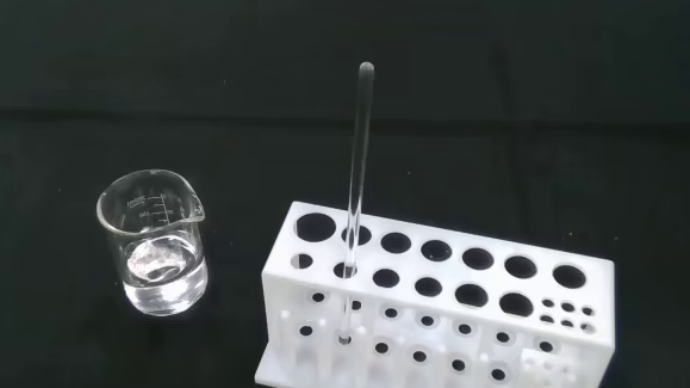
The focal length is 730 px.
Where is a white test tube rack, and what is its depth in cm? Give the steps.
Pixel: (431, 331)
Edge pixels: (262, 282), (608, 364)
Span in pixels = sqrt((608 - 262)^2 + (364 - 282)^2) = 356 px
Physical span: about 22.7 cm
Depth = focal length * physical span / span in pixels = 730 * 22.7 / 356 = 46.5 cm
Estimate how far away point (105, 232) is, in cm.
51.1
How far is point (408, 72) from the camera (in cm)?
79.9
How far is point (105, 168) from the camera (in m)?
0.687
